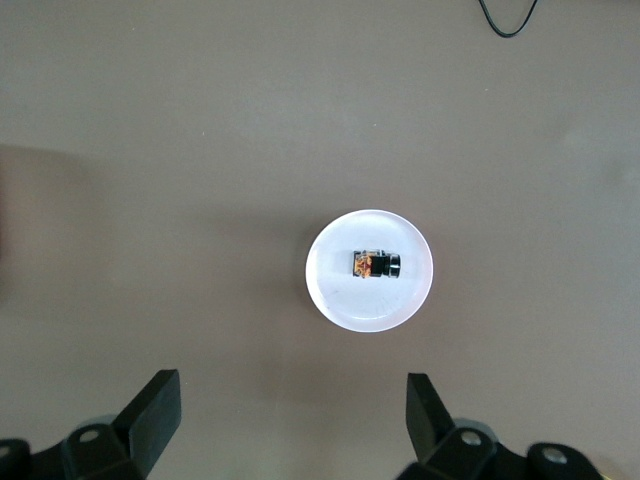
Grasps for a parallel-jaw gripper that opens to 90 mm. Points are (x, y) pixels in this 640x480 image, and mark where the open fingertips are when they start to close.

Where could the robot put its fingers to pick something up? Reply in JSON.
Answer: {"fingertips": [[375, 278], [376, 244]]}

